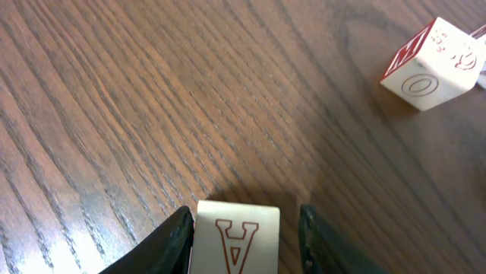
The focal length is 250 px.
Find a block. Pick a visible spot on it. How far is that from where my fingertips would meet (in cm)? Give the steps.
Where the fingertips would meet: at (240, 226), depth ~ 9.5 cm
Block: at (235, 247), depth ~ 8.1 cm
Ahead = object depth - fingertip depth = 8.1 - 9.5 = -1.4 cm
Right of the fingertips ~ -0.1 cm
Down from the fingertips ~ 0.2 cm
Total distance = sqrt(ahead**2 + right**2 + down**2) = sqrt((-1.4)**2 + (-0.1)**2 + 0.2**2) = 1.4 cm
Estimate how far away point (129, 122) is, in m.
0.121
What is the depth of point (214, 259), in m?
0.080
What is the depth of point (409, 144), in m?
0.136
